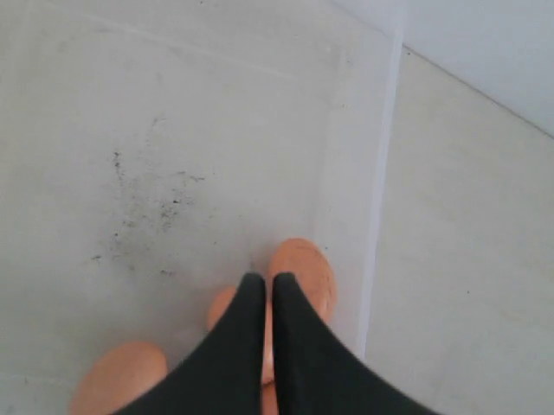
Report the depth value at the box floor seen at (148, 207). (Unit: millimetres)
About 281 mm.
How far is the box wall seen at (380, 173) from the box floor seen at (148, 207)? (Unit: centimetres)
About 17.3 cm.
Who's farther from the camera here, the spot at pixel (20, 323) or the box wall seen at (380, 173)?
The box wall seen at (380, 173).
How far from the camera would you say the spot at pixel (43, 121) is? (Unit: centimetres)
About 27.6 cm.
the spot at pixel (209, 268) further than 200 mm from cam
Yes.
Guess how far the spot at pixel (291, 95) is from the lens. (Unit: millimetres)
About 322 mm.
